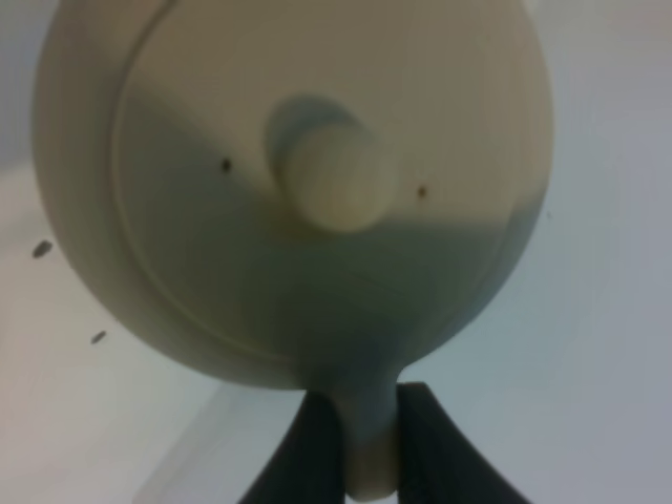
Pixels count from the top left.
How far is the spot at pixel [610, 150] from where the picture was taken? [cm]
36
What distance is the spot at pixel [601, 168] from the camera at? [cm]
37
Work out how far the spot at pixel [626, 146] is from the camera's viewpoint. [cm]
36
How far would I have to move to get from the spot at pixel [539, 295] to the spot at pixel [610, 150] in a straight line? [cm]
10
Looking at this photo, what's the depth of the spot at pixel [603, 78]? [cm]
36
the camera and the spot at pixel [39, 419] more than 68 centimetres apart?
No
